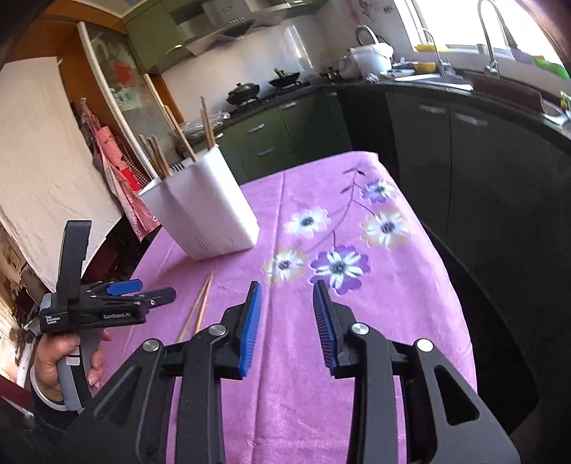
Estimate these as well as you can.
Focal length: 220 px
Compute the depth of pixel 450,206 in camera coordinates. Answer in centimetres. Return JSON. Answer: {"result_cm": 71.1}
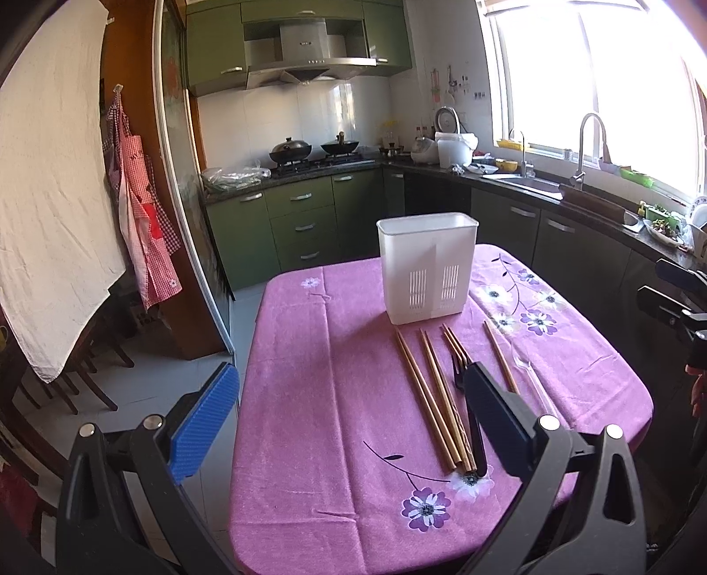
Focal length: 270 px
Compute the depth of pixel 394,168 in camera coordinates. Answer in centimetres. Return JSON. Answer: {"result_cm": 170.7}
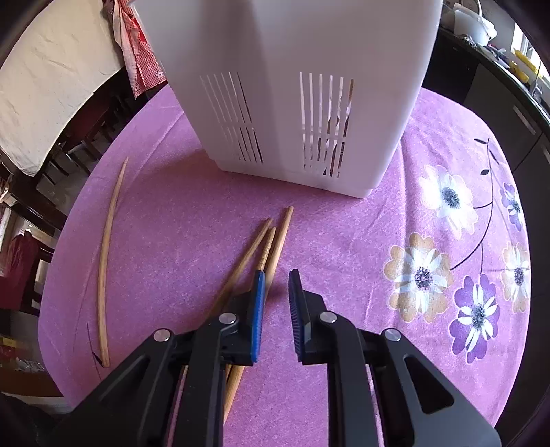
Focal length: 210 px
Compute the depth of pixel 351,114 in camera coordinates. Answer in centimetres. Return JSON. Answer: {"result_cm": 8.5}
